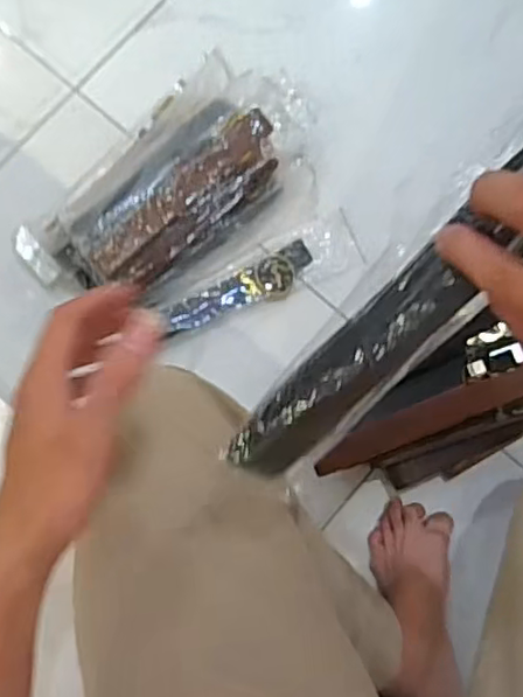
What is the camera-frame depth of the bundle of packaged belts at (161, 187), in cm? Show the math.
Edge pixels: (50, 288), (279, 78)
True size across the line of sight ≈ 36.9 cm
Size in the image = √((279 − 50)² + (288 − 78)²) = 311 px
Focal length ≈ 740 px
Distance = focal length × true size ÷ size in the image = 740 × 36.9 ÷ 311 = 87.8 cm
